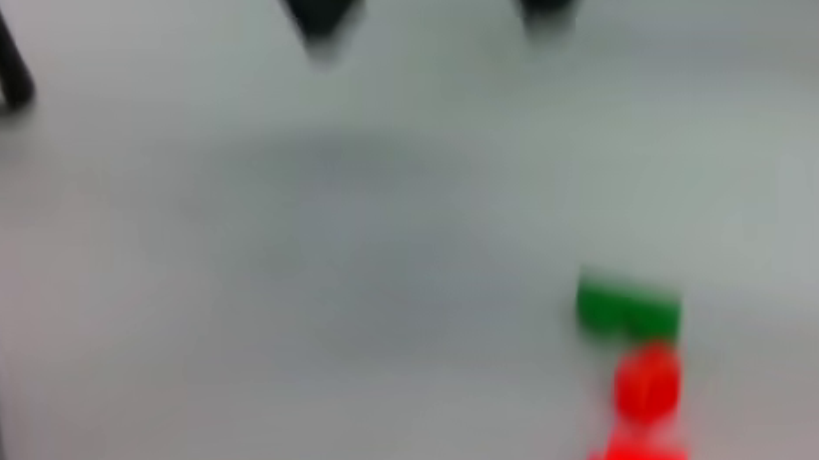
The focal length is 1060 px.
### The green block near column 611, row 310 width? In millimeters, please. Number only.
17

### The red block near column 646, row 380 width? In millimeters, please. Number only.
18

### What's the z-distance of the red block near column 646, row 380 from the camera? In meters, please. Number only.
0.292

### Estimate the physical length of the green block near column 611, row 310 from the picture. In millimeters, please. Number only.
31

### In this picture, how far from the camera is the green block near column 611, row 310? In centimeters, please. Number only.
32.8

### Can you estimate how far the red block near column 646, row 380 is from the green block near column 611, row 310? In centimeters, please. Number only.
3.9

